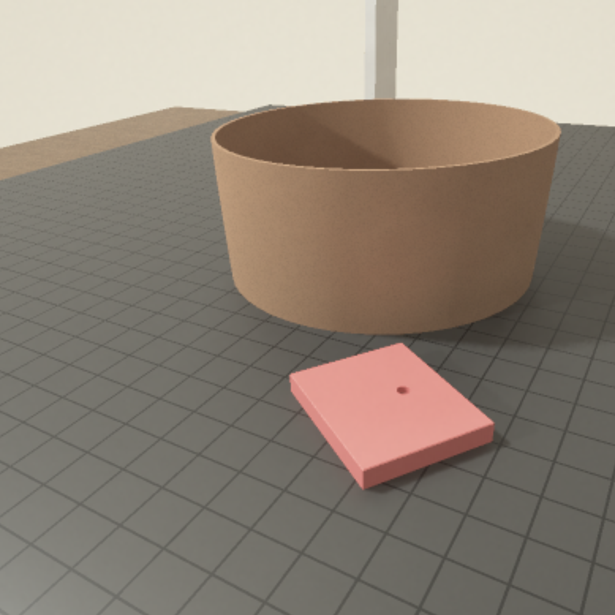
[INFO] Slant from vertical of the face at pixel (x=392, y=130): 1 deg
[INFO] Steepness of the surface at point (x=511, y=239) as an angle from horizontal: 88 deg
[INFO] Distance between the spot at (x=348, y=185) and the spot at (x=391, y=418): 12.7 cm
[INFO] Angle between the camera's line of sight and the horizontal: 27 deg
